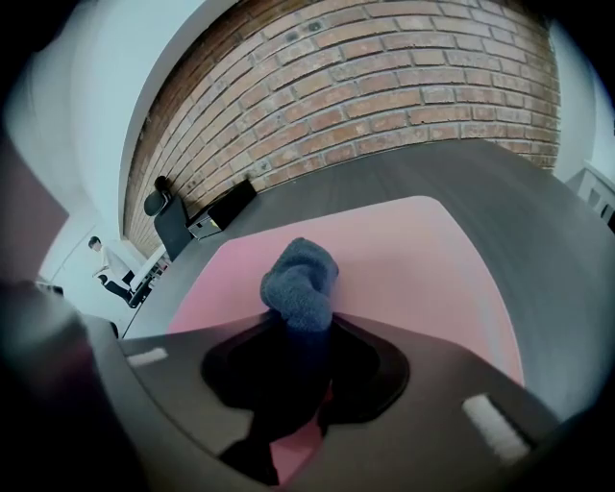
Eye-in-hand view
Pick the nearer of the spot at (222, 272) and the spot at (288, 180).

The spot at (222, 272).

Is the spot at (328, 187) or is the spot at (290, 306) the farther one from the camera?

The spot at (328, 187).

Note to self: check how much farther the spot at (398, 120) is from the camera than the spot at (397, 273). I need it in cm.

Approximately 19.6 cm.

What's the extra depth of the spot at (312, 108) beyond the bunched dark blue cloth located at (300, 278)? I need it in cm.

Approximately 24.8 cm.

